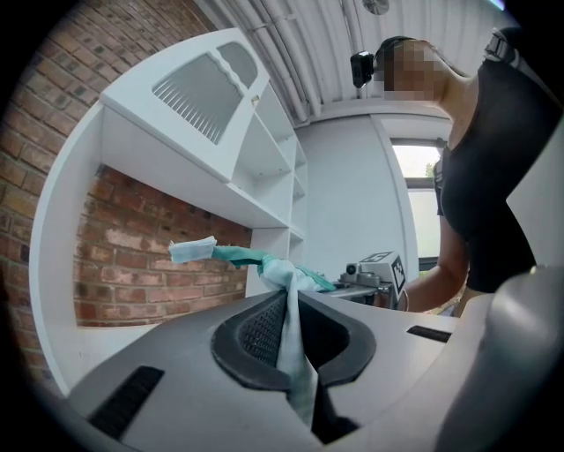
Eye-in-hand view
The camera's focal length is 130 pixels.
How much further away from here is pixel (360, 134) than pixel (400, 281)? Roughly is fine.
Roughly 979 mm.

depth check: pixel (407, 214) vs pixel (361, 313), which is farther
Pixel (407, 214).

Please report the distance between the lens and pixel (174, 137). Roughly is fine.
Roughly 159 mm.

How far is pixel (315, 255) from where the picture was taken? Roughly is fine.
Roughly 990 mm.

